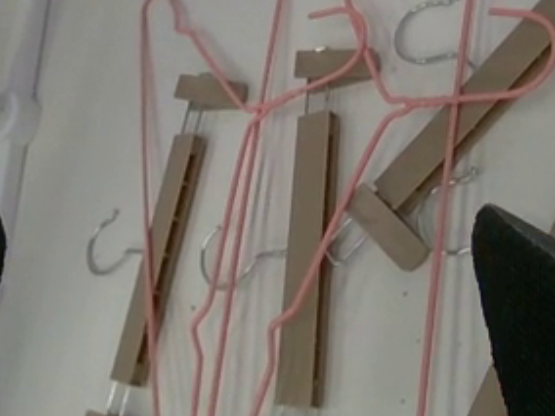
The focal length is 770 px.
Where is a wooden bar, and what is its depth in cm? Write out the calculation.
Position in the image: (129, 370)
Opposite edges: (127, 383), (192, 135)
Apparent span = √((192 − 127)² + (383 − 135)²) = 256 px
Physical span ≈ 18.3 cm
Distance from the camera = focal length × physical span ÷ apparent span = 770 × 18.3 ÷ 256 = 55.0 cm
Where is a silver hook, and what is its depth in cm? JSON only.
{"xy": [90, 262], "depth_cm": 62.6}
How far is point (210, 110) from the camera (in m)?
0.603
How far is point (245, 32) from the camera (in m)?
0.613
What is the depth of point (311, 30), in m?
0.568
